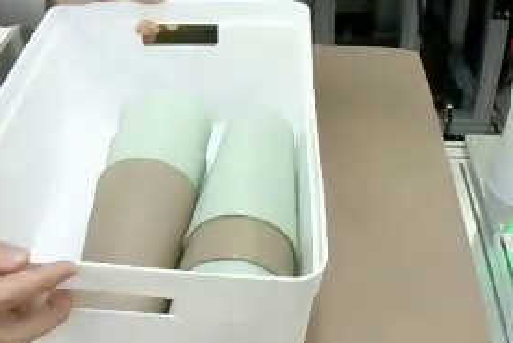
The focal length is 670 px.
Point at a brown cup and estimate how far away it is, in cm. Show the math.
Pixel: (247, 240)
Edges: (187, 241), (291, 248)
Size in the image = √((291 − 187)² + (248 − 241)²) = 104 px
Physical size ≈ 7.2 cm
Distance = focal length × physical size ÷ size in the image = 670 × 7.2 ÷ 104 = 46.4 cm
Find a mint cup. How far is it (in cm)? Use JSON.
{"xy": [252, 180], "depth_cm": 50.3}
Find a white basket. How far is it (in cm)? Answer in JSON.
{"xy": [30, 169], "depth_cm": 54.1}
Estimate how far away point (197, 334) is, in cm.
41.0
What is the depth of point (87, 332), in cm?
41.1
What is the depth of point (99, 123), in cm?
66.5
